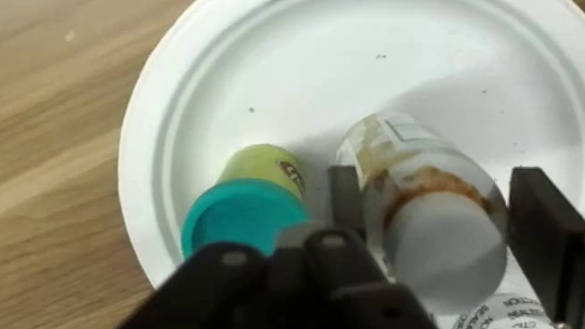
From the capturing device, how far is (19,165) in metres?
0.302

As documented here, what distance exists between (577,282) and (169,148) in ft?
0.616

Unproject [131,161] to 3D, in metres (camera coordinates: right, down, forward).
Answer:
(-0.067, -0.002, 0.279)

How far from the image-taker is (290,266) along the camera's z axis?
0.415 feet

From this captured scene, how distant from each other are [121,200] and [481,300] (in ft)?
0.582

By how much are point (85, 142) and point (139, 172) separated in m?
0.034

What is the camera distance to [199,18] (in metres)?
0.251

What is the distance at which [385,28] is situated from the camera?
0.267 metres

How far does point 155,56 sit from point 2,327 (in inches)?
6.75

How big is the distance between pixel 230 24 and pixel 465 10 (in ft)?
0.306

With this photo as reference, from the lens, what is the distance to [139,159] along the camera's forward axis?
0.279 m

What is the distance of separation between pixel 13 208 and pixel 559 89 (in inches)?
9.77

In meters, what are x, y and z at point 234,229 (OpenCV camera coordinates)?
(-0.022, 0.024, 0.253)

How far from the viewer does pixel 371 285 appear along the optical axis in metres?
0.105

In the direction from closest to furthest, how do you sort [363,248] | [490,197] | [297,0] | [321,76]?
[363,248], [490,197], [297,0], [321,76]

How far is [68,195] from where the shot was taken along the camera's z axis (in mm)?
307

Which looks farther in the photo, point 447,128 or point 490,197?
point 447,128

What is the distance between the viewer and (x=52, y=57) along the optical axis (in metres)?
0.281

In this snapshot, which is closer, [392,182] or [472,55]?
[392,182]

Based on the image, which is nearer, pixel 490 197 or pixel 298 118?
pixel 490 197

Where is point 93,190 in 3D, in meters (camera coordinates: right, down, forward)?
(-0.090, 0.011, 0.306)

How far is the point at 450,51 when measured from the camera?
27.0cm

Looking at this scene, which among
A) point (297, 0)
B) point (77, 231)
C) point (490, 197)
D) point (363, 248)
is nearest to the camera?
point (363, 248)
